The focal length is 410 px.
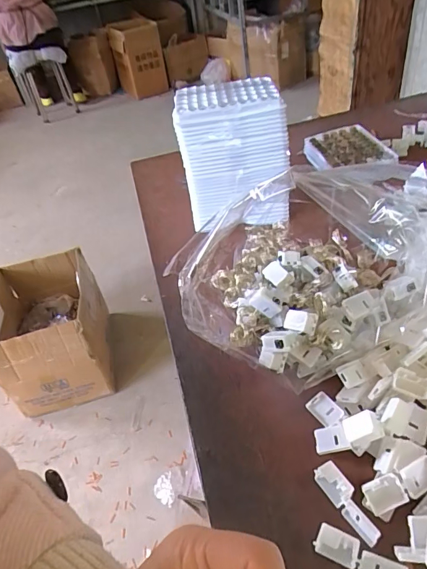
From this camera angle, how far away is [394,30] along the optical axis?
1.220 metres

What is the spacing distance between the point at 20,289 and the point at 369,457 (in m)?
1.299

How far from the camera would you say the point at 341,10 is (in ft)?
4.085

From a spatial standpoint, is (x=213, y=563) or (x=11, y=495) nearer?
(x=213, y=563)

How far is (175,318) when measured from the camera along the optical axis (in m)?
0.453

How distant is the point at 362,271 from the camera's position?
400 mm

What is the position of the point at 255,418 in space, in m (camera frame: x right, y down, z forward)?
(0.036, 0.115, 0.351)

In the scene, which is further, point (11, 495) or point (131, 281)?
point (131, 281)

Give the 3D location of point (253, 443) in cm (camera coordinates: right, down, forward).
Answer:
(3.3, 13.0, 33.5)

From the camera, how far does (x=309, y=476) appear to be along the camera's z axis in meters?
0.309

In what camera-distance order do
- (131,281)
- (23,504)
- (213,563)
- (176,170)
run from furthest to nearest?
(131,281)
(176,170)
(23,504)
(213,563)

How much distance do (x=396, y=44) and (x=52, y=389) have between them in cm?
145.4

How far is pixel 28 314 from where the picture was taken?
1.402 m

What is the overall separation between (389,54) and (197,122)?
1.104 m

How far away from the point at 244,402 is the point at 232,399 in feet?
0.036

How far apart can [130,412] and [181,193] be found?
78.6 centimetres

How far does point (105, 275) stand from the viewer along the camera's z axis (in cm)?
189.5

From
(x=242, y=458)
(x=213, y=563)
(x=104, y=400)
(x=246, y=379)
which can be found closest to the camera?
(x=213, y=563)

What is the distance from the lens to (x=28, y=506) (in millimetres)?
264

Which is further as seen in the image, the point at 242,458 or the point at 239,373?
the point at 239,373

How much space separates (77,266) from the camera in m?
1.284

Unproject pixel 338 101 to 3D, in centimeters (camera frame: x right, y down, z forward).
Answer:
(41.1, -60.2, 134.3)

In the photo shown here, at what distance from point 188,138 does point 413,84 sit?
1.095 metres
